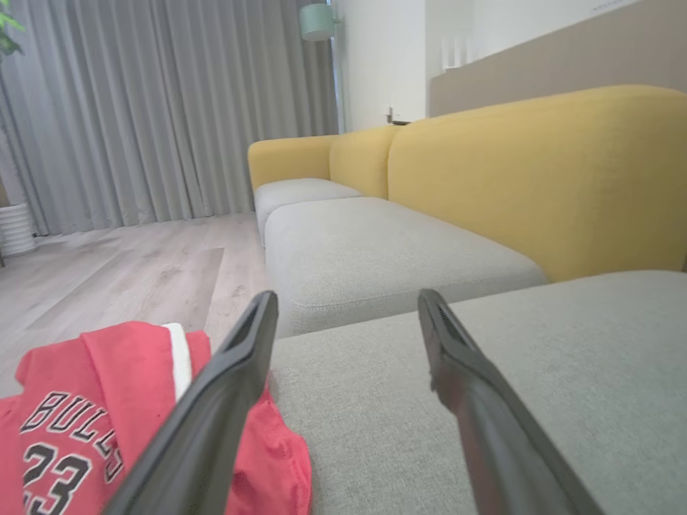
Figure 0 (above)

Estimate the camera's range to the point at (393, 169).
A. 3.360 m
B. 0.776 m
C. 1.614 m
C
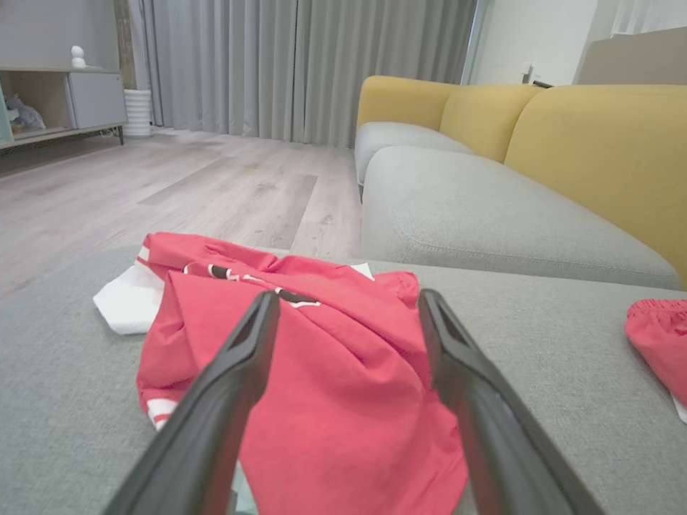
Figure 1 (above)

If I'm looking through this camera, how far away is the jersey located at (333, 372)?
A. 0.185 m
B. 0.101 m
A
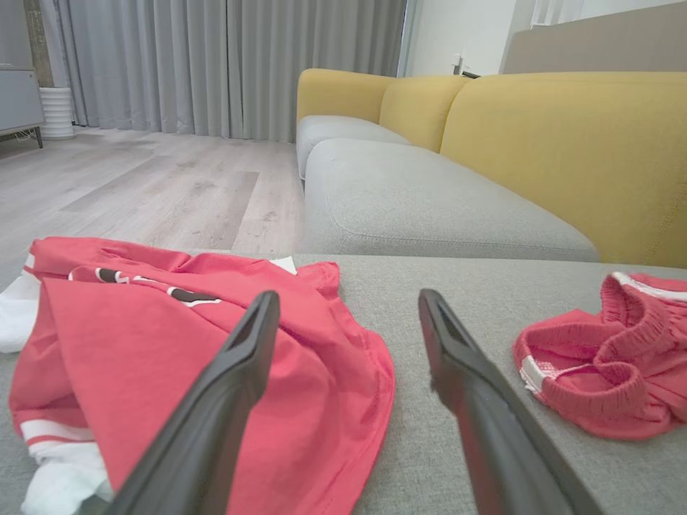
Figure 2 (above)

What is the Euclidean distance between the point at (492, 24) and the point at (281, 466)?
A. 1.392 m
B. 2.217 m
B
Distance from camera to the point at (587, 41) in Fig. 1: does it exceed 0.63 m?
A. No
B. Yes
B
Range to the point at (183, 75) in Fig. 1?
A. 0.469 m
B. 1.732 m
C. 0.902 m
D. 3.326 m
D
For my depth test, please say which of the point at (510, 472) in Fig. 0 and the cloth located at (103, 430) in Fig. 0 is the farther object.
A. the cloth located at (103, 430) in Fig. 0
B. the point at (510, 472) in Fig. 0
A
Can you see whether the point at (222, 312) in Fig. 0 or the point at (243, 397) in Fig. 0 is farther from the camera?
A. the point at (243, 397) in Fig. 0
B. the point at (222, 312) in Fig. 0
B
